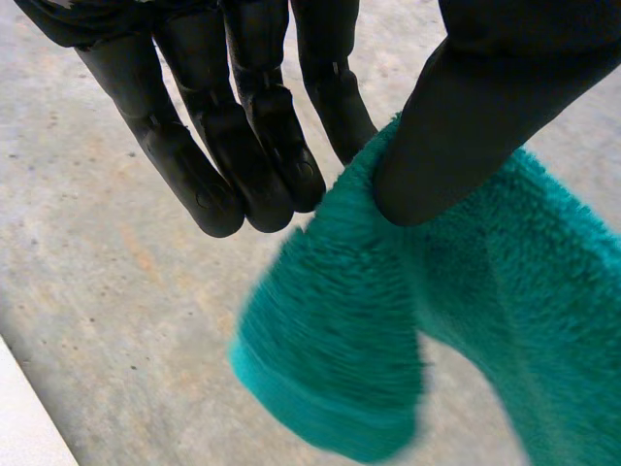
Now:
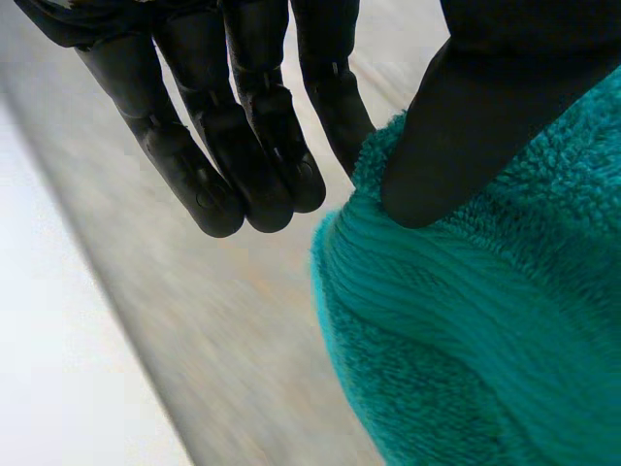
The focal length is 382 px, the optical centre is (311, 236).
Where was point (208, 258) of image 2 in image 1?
[92, 237]
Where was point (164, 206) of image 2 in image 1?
[41, 179]
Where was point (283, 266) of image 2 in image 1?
[173, 246]
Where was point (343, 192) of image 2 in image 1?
hidden
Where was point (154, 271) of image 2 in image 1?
[29, 249]
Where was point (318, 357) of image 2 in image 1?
[206, 335]
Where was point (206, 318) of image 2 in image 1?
[88, 299]
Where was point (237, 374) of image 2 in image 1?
[121, 354]
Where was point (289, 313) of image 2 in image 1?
[178, 292]
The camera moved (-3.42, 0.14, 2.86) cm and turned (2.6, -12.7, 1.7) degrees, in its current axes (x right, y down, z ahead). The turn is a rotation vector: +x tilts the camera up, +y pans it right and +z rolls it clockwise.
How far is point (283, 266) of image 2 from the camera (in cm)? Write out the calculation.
In image 1: (173, 246)
Lens distortion: small
With the camera's turn undone = (173, 246) rotated by (-2.6, 12.7, -1.7) degrees = (263, 265)
Disparity in x = 263 − 283 = -20 px
Pixels from centre = 263 − 311 = -48 px
Depth = (focal length × move right − pixels from centre × move ahead) / disparity = (382 × (-3.42) − (-48) × 2.86) / (-20) = (-1306.44 − (-137.28)) / (-20) = -1169.16 / (-20) = 58.5 cm
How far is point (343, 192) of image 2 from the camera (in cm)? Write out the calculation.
In image 1: hidden, so can't triangulate
Estimated depth ≈ 56.9 cm
